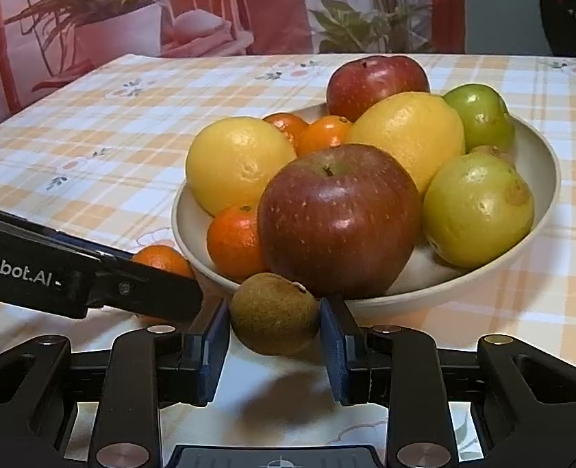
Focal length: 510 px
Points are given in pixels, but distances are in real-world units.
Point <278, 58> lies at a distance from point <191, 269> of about 0.386 m.
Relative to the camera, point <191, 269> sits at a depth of 0.213 m.
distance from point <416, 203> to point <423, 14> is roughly 0.904 m
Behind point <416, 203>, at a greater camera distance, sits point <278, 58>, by 0.353 m.
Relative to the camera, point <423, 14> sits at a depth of 0.945 m.
